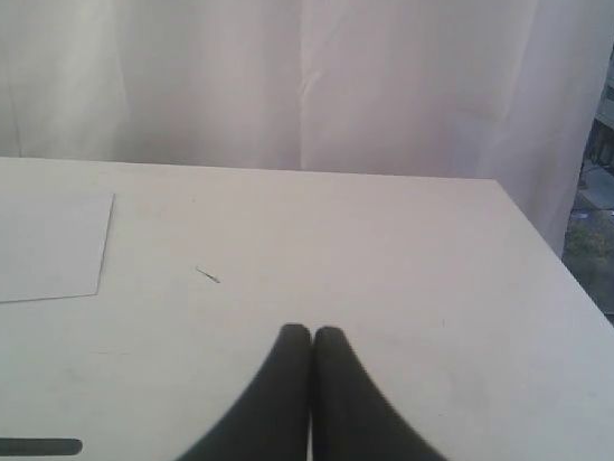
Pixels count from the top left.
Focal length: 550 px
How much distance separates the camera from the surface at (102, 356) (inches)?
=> 16.1in
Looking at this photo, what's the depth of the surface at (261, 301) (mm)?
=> 468mm
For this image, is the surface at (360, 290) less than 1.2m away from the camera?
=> Yes
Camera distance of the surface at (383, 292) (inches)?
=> 19.0in
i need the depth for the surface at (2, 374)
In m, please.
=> 0.390m
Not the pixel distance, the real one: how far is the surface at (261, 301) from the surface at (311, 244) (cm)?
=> 10.5cm
